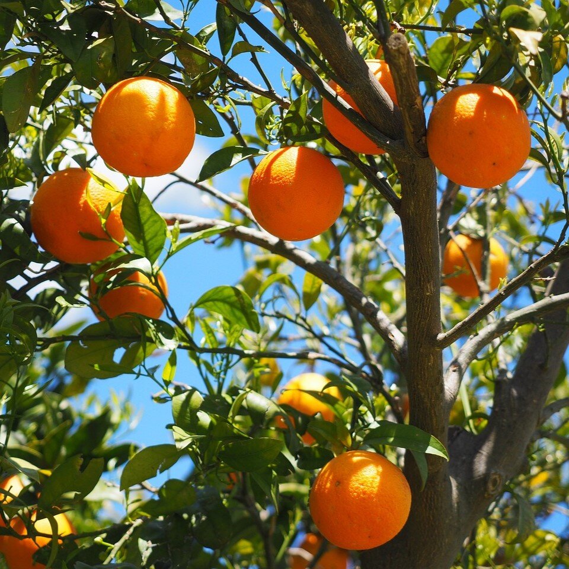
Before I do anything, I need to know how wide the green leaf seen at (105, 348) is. From the image, the width of the green leaf seen at (105, 348) is estimated at 47 mm.
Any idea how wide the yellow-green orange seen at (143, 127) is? The span of the yellow-green orange seen at (143, 127) from edge to edge is 71 mm.
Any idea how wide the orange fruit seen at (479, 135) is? The real-world width of the orange fruit seen at (479, 135) is close to 70 mm.
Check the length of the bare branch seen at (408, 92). The object referred to as the bare branch seen at (408, 92) is roughly 80 mm long.
